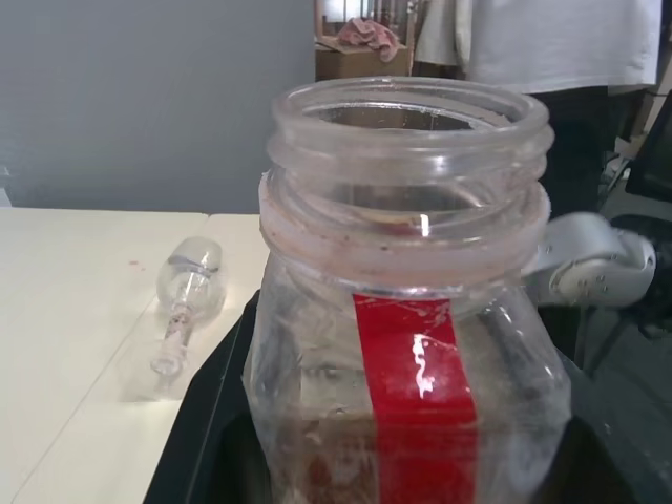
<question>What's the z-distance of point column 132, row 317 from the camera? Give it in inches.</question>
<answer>16.3</answer>
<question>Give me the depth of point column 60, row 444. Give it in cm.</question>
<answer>29.7</answer>
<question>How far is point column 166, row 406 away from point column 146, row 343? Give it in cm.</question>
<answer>8.0</answer>
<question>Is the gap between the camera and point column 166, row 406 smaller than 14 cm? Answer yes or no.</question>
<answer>No.</answer>
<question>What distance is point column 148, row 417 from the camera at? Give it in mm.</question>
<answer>318</answer>
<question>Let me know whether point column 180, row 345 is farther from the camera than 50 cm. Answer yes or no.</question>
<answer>No.</answer>
